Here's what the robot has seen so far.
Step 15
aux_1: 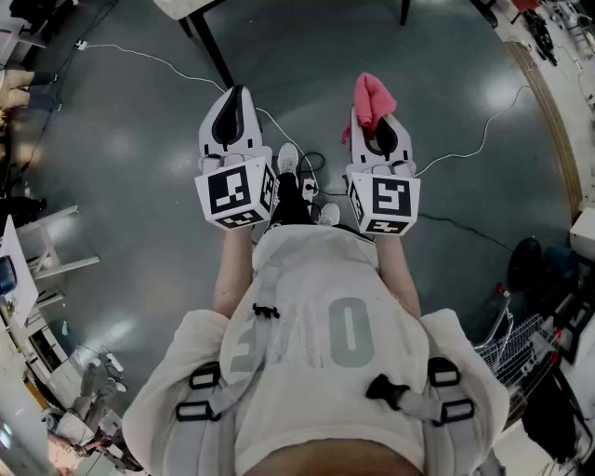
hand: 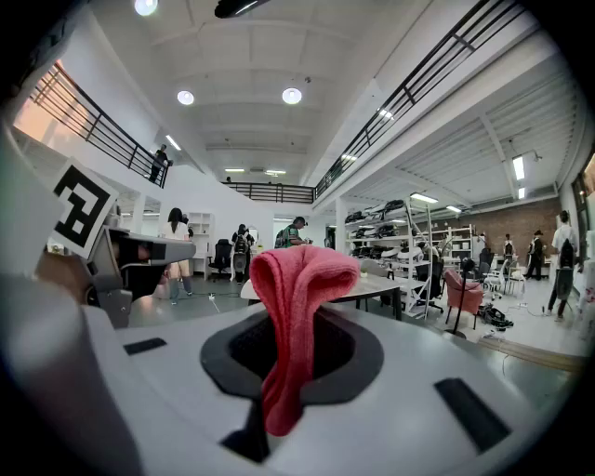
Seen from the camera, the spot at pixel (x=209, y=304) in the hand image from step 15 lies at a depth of 1.92 m.
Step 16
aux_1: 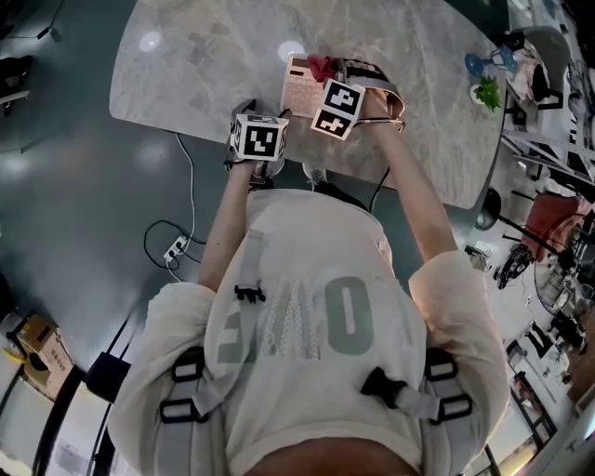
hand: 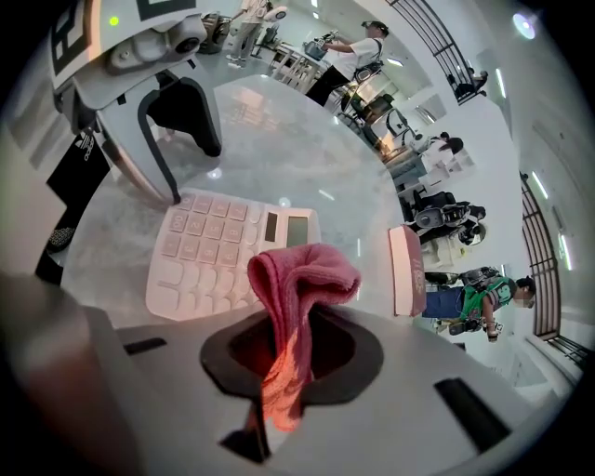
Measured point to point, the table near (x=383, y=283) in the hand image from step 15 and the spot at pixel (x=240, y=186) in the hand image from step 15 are 6.01 m apart.
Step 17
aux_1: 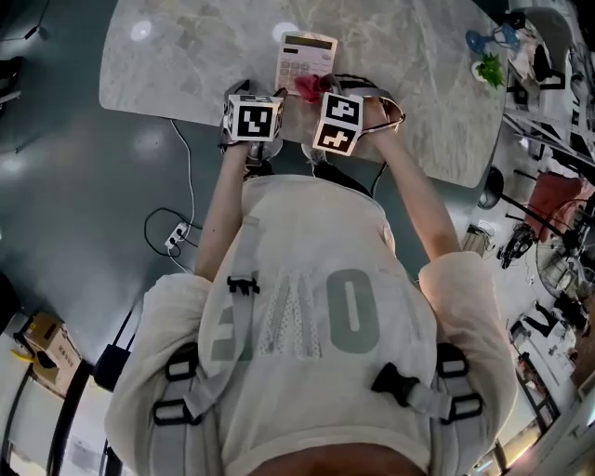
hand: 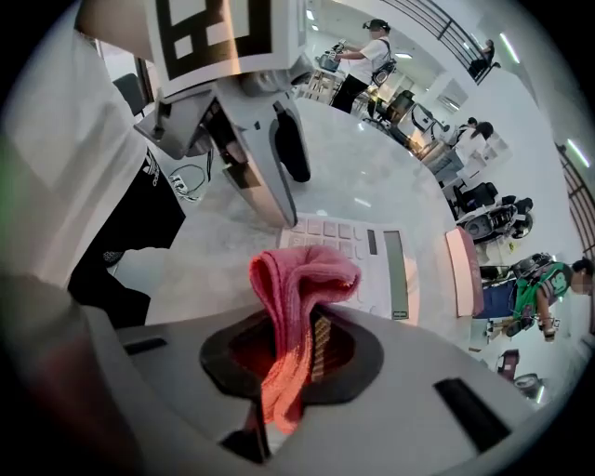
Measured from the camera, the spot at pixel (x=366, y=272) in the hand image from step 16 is 0.24 m away.
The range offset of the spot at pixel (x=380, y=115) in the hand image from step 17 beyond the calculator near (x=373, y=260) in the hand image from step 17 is 1.97 m.
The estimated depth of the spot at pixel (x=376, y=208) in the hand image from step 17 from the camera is 0.21 m.
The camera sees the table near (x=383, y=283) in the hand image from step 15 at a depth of 0.93 m.
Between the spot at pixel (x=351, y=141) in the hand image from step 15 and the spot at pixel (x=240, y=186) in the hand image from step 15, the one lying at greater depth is the spot at pixel (x=240, y=186) in the hand image from step 15.
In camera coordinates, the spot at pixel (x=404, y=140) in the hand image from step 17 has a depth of 2.46 m.
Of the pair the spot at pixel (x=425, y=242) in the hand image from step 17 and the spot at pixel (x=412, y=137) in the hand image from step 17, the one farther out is the spot at pixel (x=412, y=137) in the hand image from step 17.
